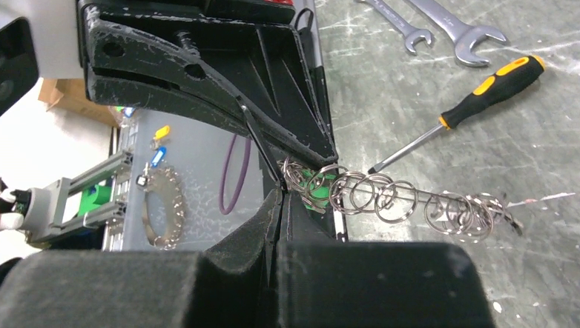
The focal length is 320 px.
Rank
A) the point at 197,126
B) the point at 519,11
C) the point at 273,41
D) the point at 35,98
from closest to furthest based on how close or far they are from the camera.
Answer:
the point at 273,41, the point at 519,11, the point at 197,126, the point at 35,98

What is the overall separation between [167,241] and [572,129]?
57.7 centimetres

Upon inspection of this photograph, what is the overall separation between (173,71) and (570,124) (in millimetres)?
336

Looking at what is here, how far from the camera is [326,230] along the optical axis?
39.7 cm

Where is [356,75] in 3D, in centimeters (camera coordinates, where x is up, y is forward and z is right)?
(12.3, 44.0, 9.2)

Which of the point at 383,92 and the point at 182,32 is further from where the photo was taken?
the point at 383,92

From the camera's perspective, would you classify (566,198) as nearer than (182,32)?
No

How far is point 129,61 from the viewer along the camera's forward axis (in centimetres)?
13.8

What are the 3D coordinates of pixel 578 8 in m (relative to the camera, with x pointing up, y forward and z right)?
(0.153, 0.302, 0.283)

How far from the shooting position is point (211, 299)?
4.0 centimetres

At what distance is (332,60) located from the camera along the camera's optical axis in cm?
47.3

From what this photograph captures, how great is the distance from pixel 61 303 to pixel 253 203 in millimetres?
450

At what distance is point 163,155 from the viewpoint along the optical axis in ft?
2.19

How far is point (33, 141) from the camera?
2.20 metres

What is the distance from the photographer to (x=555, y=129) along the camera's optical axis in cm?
28.7

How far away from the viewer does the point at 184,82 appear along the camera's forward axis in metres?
0.15

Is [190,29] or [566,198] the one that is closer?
[190,29]

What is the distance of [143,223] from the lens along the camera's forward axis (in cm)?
64.2

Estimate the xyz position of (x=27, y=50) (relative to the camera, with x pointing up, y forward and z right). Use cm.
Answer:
(5.0, 14.2, -11.5)

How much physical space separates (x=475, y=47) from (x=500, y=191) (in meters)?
0.17

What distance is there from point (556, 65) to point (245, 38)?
313mm

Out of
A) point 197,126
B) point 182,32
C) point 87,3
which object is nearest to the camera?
point 87,3

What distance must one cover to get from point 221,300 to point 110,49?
12.7 cm
